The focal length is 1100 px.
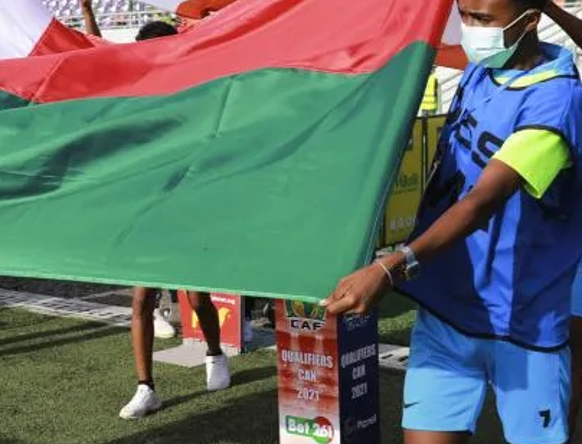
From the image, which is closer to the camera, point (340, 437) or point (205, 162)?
point (205, 162)

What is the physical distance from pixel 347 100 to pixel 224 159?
38 cm

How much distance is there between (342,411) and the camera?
13.7 ft

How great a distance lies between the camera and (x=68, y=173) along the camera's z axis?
331 cm

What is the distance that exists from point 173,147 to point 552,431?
1.29 metres

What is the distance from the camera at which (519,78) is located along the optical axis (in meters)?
2.81

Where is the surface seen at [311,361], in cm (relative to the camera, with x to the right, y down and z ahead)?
(8, 53, 424)

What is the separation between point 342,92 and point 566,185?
63 centimetres

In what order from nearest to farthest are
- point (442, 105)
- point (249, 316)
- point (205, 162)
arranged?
point (205, 162), point (249, 316), point (442, 105)

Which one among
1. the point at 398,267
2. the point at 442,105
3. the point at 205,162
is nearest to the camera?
the point at 398,267

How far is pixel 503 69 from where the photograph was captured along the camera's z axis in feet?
9.44

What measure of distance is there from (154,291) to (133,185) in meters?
2.88

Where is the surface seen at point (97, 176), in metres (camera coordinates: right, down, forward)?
(-0.58, -0.14, 3.25)

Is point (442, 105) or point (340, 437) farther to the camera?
point (442, 105)

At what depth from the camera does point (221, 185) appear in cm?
298

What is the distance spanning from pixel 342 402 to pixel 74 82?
157cm

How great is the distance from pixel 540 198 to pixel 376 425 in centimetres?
190

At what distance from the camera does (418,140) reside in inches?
395

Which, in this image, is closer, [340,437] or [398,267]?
[398,267]

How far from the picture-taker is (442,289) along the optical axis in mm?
2876

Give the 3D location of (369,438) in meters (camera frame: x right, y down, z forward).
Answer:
(0.30, 0.84, 4.36)

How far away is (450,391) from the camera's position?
2852mm

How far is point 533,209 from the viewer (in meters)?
2.83
